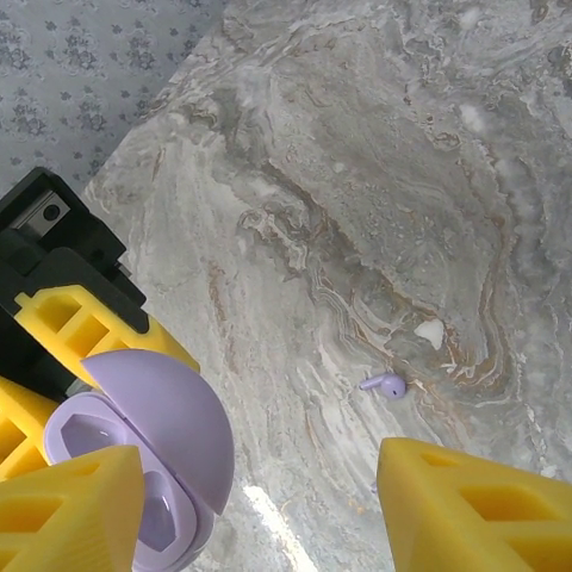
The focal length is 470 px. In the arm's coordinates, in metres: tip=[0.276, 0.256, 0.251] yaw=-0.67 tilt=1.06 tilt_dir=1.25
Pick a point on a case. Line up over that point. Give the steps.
Case: at (151, 459)
Spot straight below the gripper: (472, 517)
Offset right in the picture ≈ -0.028 m
Offset up in the picture ≈ 0.003 m
Picture right, in the arm's axes = (cos(yaw), sin(yaw)) = (cos(-0.67), sin(-0.67)) = (0.784, -0.621)
Picture up, in the arm's axes = (-sin(yaw), cos(yaw)) = (0.621, 0.784)
Move = offset right × picture right + offset up × picture up = -0.028 × (0.784, -0.621) + 0.003 × (0.621, 0.784) = (-0.020, 0.020) m
New position = tip + move = (0.276, 0.256) + (-0.020, 0.020) = (0.256, 0.276) m
Distance to move = √((-0.020)² + 0.020²) = 0.028 m
Lined up before the move (within 0.02 m)? 0.028 ≥ 0.02, so no
